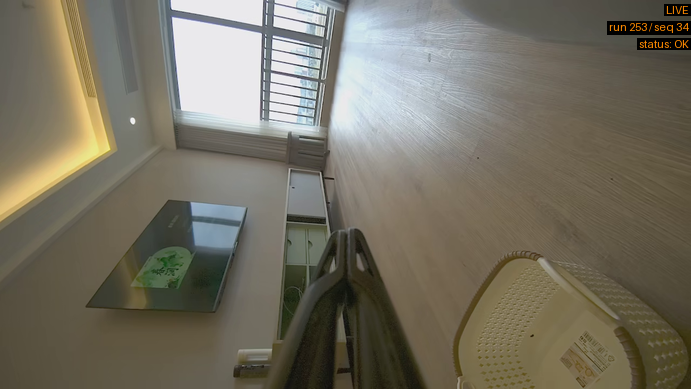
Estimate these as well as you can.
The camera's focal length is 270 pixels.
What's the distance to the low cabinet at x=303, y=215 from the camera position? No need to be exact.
Roughly 7 feet from the viewpoint.

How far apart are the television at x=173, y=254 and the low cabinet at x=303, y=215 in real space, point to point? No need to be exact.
approx 3 feet

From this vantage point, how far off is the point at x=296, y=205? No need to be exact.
It's about 7 feet away.

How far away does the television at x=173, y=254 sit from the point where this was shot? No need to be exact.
The camera is 6 feet from the television at x=173, y=254.

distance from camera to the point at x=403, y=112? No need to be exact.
It's roughly 4 feet from the lens.

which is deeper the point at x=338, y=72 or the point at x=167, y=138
My answer is the point at x=167, y=138.

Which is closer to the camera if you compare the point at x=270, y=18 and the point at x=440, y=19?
The point at x=440, y=19 is closer to the camera.

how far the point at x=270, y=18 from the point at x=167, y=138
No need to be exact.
Just about 7 feet.

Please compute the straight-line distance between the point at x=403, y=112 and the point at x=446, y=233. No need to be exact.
Roughly 2 feet.

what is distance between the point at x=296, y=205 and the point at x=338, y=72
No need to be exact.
Approximately 6 feet.

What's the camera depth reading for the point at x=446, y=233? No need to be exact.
The depth is 3 feet.

